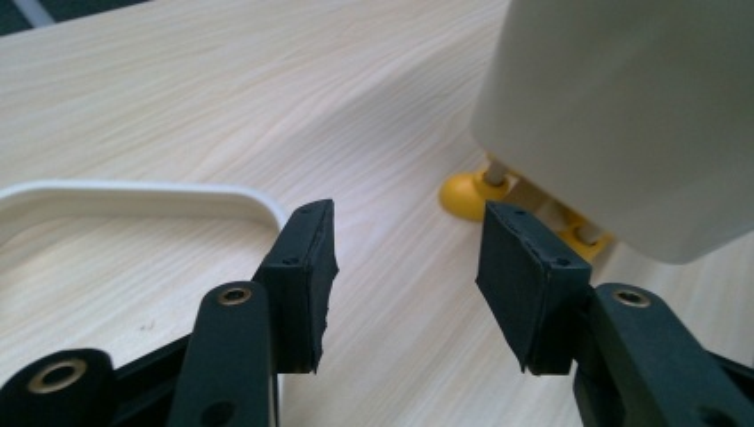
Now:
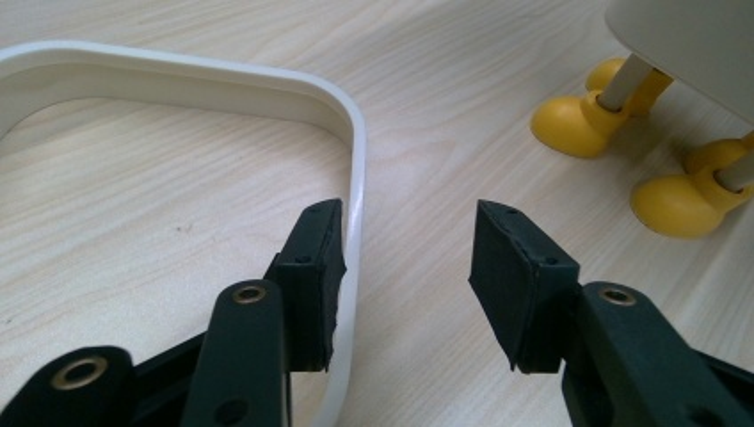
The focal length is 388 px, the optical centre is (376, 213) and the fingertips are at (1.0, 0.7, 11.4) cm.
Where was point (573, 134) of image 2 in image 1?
[470, 205]
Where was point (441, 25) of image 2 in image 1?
[363, 113]
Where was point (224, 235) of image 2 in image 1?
[182, 329]
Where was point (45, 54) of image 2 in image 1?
[23, 193]
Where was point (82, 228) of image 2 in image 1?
[60, 337]
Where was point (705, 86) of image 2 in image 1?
[541, 180]
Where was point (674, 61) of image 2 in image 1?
[522, 160]
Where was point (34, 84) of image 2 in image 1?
[13, 216]
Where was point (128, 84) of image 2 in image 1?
[93, 206]
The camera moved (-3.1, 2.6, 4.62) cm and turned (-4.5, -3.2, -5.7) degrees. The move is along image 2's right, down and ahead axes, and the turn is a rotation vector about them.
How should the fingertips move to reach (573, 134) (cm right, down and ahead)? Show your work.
Same point in image 1: (470, 205)
Lens distortion: small
Corrected for the turn = (470, 205) rotated by (4.5, 3.2, 5.7) degrees = (496, 185)
Parallax in x = 496 - 573 = -77 px
Pixels from centre = 496 - 376 = 120 px
Depth = (focal length * move right - pixels from centre * move ahead) / parallax = (388 * (-3.1) - 120 * 4.62) / (-77) = (-1202.8 - 554.4) / (-77) = -1757.2 / (-77) = 22.8 cm
Right of the camera = (x - centre x) * depth / focal length = (573 - 376) * 22.8 / 388 = 11.6 cm
Down from the camera = (y - centre y) * depth / focal length = (134 - 213) * 22.8 / 388 = -4.6 cm
From the fingertips = (right, down, depth) - fingertips = (11.6, -4.6, 22.8) - (1.0, 0.7, 11.4) = (10.6, -5.3, 11.4) cm
Between the fingers? no
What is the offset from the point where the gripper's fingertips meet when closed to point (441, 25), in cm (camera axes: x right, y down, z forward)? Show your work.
Same point in image 1: (363, 113)
Lens distortion: small
Corrected for the turn = (363, 113) rotated by (4.5, 3.2, 5.7) degrees = (396, 80)
Parallax in y = 80 - 25 = 55 px
Pixels from centre = 80 - 213 = -133 px
Depth = (focal length * move down - pixels from centre * move ahead) / parallax = (388 * 2.6 - (-133) * 4.62) / 55 = (1008.8 - (-614.46)) / 55 = 1623.26 / 55 = 29.5 cm
Right of the camera = (x - centre x) * depth / focal length = (441 - 376) * 29.5 / 388 = 4.9 cm
Down from the camera = (y - centre y) * depth / focal length = (25 - 213) * 29.5 / 388 = -14.3 cm
From the fingertips = (right, down, depth) - fingertips = (4.9, -14.3, 29.5) - (1.0, 0.7, 11.4) = (3.9, -15.0, 18.1) cm
Between the fingers? no
